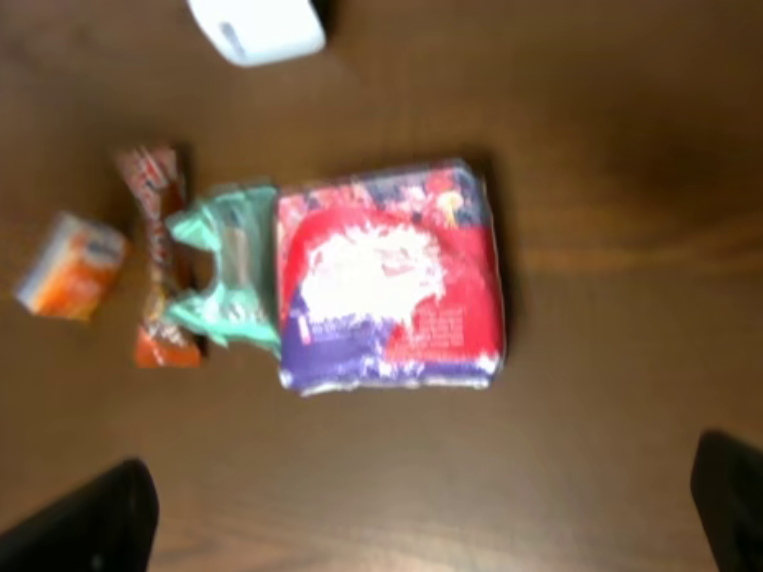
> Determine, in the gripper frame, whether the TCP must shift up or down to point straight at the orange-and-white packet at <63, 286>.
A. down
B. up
A
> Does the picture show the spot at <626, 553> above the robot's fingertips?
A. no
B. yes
A
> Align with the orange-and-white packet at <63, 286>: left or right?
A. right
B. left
B
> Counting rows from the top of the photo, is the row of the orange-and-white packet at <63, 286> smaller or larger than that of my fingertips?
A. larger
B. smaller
B
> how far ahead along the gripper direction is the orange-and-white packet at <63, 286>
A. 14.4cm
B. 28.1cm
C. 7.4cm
B
